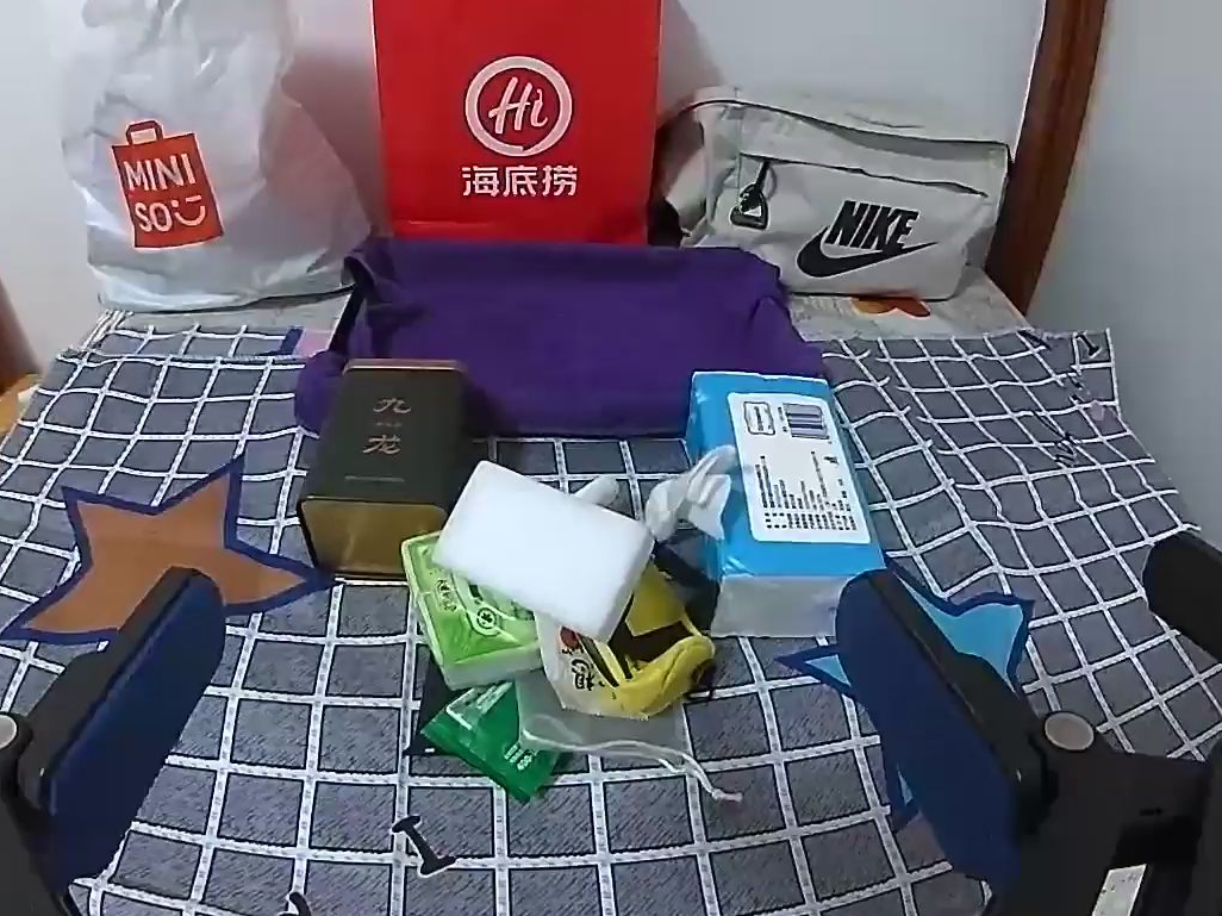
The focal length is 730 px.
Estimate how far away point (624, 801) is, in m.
0.280
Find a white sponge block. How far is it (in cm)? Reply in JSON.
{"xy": [546, 549], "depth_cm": 28.6}
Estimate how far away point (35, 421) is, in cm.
45.6
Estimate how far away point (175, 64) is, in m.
0.445
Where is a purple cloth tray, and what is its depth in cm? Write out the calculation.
Pixel: (569, 315)
Edge pixels: (334, 336), (815, 347)
Apparent size = sqrt((815 - 334)^2 + (347 - 336)^2) = 481 px
Physical size: about 35.3 cm
Distance = focal length * physical size / apparent size = 730 * 35.3 / 481 = 53.6 cm
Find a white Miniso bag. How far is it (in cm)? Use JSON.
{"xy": [176, 136], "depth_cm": 47.0}
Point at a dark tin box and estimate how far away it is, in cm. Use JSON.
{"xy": [385, 463], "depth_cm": 36.5}
